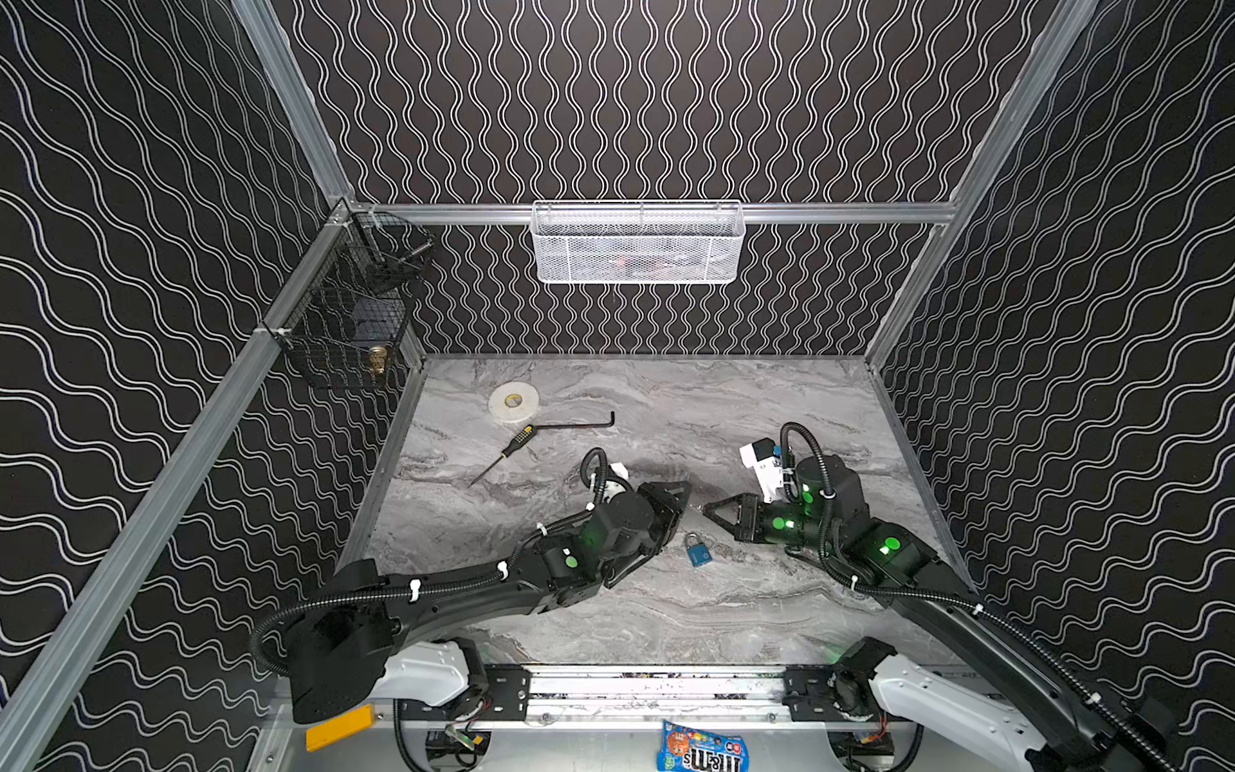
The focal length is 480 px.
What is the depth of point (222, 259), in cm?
65.3
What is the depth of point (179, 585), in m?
0.588
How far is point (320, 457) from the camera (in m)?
0.871
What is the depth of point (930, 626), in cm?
50.1
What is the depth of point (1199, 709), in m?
0.537
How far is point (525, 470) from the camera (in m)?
1.017
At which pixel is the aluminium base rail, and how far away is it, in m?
(630, 696), 0.769 m
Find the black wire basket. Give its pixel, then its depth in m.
(345, 321), 0.951 m
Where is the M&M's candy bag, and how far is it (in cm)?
(682, 748), 70.2 cm
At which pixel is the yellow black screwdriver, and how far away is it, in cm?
(528, 431), 105.2 cm
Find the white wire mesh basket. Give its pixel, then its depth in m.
(642, 242), 0.614 m
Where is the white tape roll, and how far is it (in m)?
(514, 401), 1.132 m
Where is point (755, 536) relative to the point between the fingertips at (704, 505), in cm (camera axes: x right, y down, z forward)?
5.3, 2.3, -9.1
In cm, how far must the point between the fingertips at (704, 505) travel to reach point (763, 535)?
10.8
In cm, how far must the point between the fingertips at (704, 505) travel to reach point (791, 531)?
14.5
